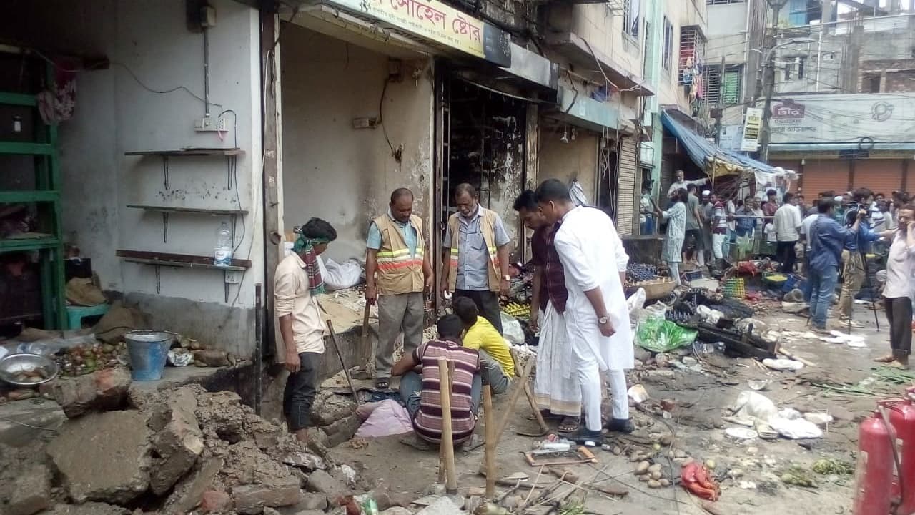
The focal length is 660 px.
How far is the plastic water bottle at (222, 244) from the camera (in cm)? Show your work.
Edge pixels: (226, 222), (222, 266)
Real size ≈ 34.3 cm
Size in the image = √((226 - 222)² + (266 - 222)²) = 44 px
Depth = focal length · real size / size in the image = 660 · 34.3 / 44 = 514.5 cm
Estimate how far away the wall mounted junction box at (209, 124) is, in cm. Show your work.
Edge pixels: (194, 123), (228, 123)
Real size ≈ 26.3 cm
Size in the image = 228 - 194 = 34 px
Depth = focal length · real size / size in the image = 660 · 26.3 / 34 = 510.5 cm
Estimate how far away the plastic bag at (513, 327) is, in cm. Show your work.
Edge pixels: (509, 314), (512, 344)
Real size ≈ 35.3 cm
Size in the image = √((512 - 509)² + (344 - 314)²) = 30 px
Depth = focal length · real size / size in the image = 660 · 35.3 / 30 = 776.6 cm
